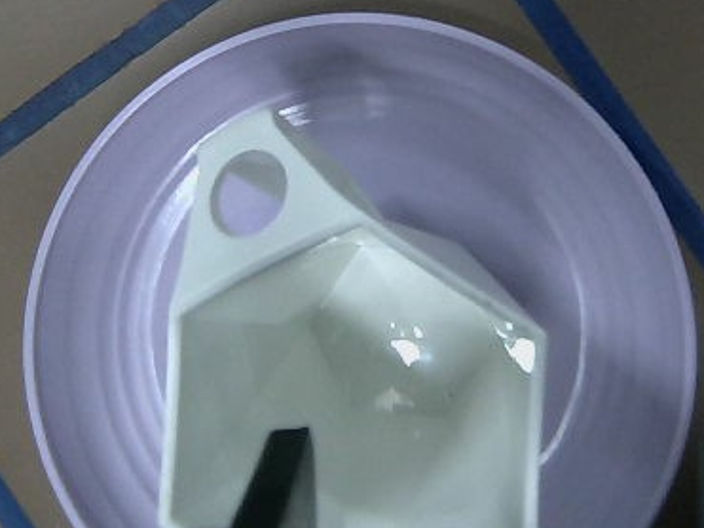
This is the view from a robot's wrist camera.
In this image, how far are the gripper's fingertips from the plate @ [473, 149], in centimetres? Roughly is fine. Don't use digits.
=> thirteen centimetres
